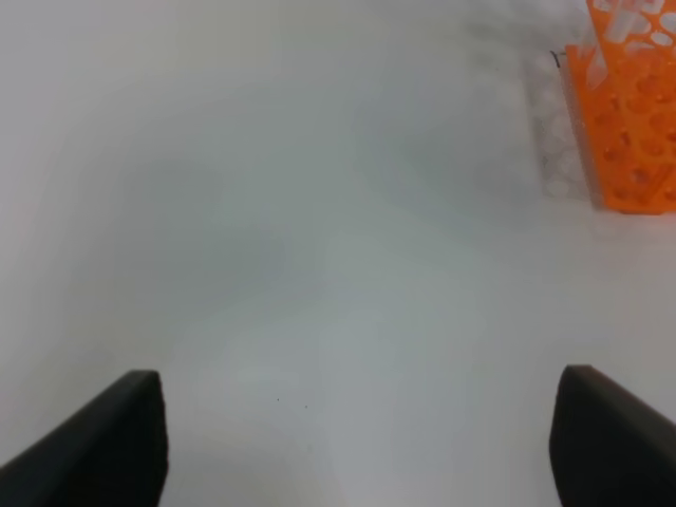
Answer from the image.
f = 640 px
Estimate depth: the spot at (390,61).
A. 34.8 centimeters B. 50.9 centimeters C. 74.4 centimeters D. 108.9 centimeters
B. 50.9 centimeters

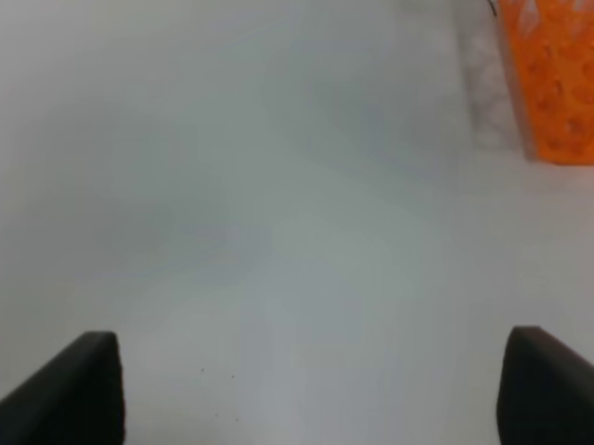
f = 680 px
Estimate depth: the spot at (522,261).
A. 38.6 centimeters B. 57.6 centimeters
A. 38.6 centimeters

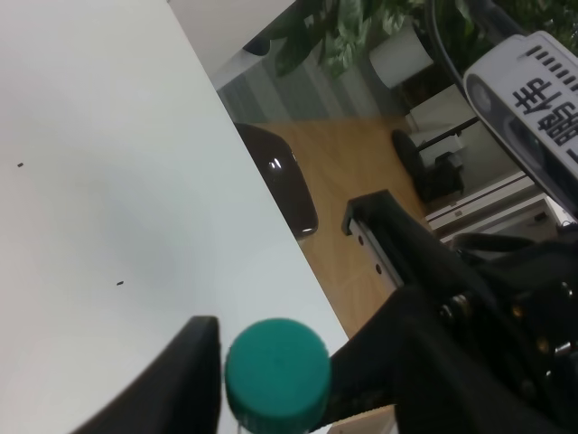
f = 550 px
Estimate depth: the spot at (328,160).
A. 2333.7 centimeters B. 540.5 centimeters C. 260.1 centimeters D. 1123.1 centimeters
C. 260.1 centimeters

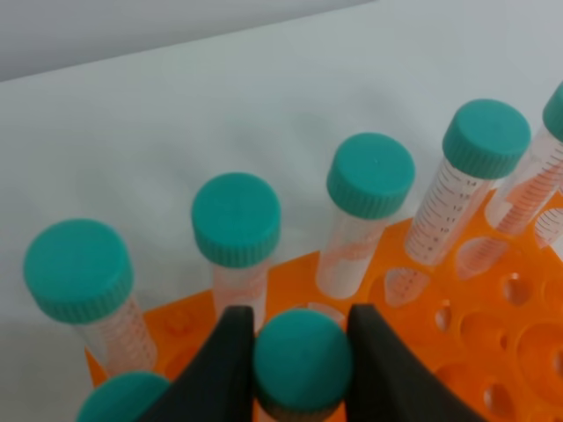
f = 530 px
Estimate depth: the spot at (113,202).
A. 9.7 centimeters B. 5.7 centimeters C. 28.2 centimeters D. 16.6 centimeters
C. 28.2 centimeters

